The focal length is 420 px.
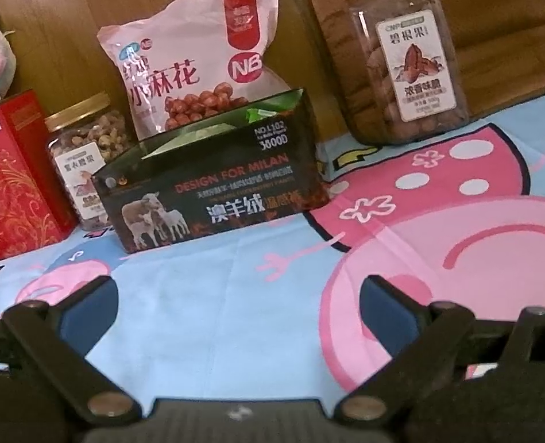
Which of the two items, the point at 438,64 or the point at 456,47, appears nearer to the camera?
the point at 438,64

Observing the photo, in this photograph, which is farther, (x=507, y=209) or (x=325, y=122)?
(x=325, y=122)

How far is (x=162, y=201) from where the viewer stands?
36.3 cm

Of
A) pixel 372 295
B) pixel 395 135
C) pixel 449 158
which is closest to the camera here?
pixel 372 295

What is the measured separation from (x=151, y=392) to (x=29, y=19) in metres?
0.543

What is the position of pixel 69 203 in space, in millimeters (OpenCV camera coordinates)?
(-273, -20, 534)

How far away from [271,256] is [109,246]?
0.687ft

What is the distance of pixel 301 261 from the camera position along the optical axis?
0.938 ft

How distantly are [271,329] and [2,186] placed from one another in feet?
1.383

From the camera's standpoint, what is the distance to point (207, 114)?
0.464 m

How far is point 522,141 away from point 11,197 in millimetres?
567

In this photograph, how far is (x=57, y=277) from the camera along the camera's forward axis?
0.394 metres

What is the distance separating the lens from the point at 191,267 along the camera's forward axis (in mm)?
328

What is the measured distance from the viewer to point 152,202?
14.37 inches

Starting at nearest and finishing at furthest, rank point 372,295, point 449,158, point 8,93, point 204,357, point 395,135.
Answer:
point 372,295 → point 204,357 → point 449,158 → point 395,135 → point 8,93

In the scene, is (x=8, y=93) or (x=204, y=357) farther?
(x=8, y=93)

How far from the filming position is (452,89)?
1.209 feet

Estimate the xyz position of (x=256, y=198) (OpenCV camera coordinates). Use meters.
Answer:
(-0.013, -0.019, 0.351)

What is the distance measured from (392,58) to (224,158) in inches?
7.08

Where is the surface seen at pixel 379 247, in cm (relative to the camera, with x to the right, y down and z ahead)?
(6.9, 1.8, 26.8)

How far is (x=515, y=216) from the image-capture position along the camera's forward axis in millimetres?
240

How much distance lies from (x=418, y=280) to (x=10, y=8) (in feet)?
2.035

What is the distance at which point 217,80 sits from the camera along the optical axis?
45.8cm
